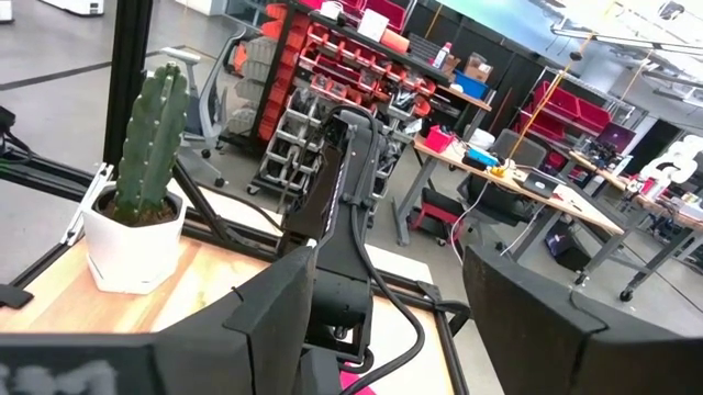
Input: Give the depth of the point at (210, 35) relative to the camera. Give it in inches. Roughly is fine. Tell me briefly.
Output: Seen from the camera, the point at (210, 35) lies at a depth of 183 inches.
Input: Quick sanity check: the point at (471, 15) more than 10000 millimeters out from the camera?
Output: Nope
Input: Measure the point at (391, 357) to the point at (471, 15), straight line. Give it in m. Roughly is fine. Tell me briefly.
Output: The distance separating the point at (391, 357) and the point at (471, 15) is roughly 5.08 meters.
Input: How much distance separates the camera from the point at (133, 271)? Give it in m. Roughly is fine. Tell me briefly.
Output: The distance between the lens and the point at (133, 271) is 0.54 meters.
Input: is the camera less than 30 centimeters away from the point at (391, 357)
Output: Nope
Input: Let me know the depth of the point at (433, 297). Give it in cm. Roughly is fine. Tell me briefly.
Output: Seen from the camera, the point at (433, 297) lies at a depth of 83 centimeters.
